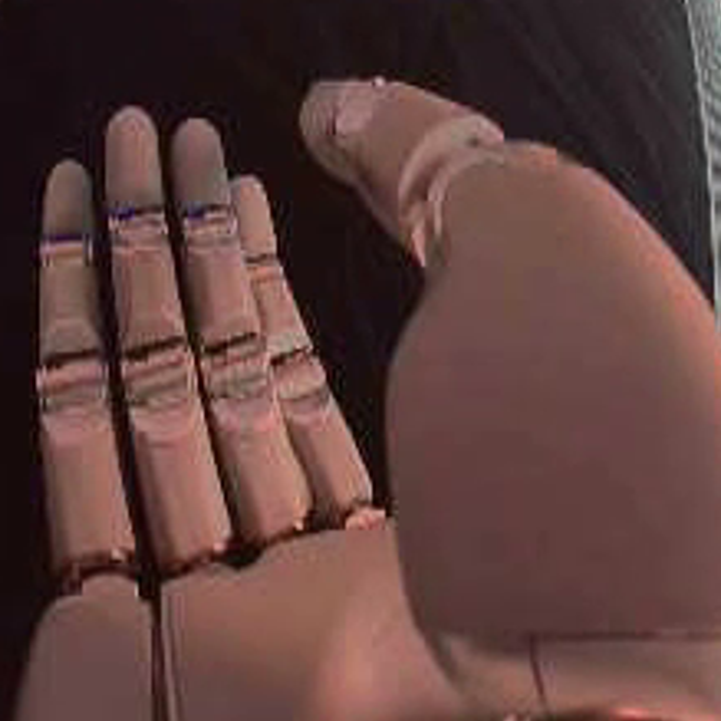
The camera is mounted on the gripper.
Q: Looking at this photo, what's the depth of pixel (x=663, y=192) in meters? Answer in JSON.
A: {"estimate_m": 1.220}
Q: distance camera pixel (x=693, y=176)
I need it in meters. Answer in JSON.
A: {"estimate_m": 1.417}
Q: Pixel (x=617, y=51) and pixel (x=558, y=90): which of them is farther from the lens? Answer in JSON.
A: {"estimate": "pixel (x=617, y=51)"}
Q: If I'm looking through this camera, how far away is pixel (x=604, y=80) in meters? Answer in JSON.
A: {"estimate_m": 1.048}
Q: how far apart pixel (x=663, y=192) and pixel (x=660, y=209)
I need it in meters. Answer in JSON.
A: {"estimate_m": 0.080}
